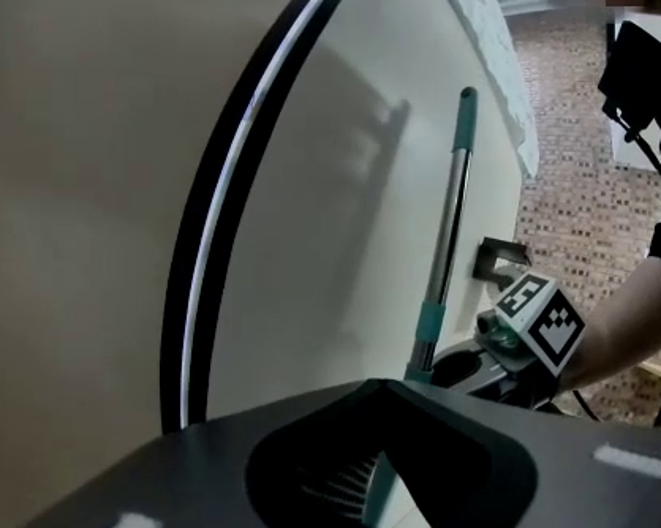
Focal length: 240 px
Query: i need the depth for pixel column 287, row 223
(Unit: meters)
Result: 0.196m
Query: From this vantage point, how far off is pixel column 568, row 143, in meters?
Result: 1.488m
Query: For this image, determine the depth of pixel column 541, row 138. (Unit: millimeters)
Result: 1697mm
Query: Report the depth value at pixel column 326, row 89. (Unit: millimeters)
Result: 191mm
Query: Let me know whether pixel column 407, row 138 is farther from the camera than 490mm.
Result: No
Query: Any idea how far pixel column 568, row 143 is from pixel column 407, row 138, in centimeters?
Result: 273.1cm
